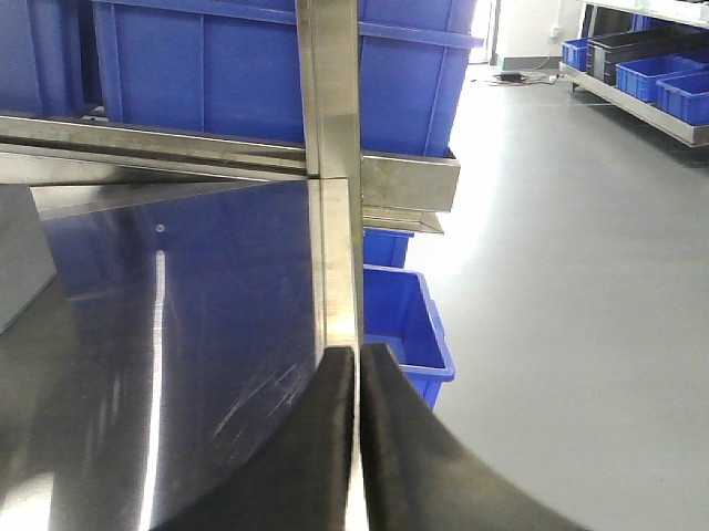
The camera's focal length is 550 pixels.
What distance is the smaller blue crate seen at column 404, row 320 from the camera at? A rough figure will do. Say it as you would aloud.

One hundred twenty-four centimetres.

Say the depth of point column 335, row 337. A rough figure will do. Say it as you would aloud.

Thirty-eight centimetres.

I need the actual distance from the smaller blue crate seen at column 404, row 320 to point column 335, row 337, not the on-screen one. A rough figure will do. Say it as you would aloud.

Eighty-eight centimetres.

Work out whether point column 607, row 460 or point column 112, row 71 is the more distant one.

Point column 607, row 460.

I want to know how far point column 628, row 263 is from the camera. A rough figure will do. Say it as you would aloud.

Two hundred three centimetres.

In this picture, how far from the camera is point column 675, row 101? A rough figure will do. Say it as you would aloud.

Two hundred eighty-six centimetres.

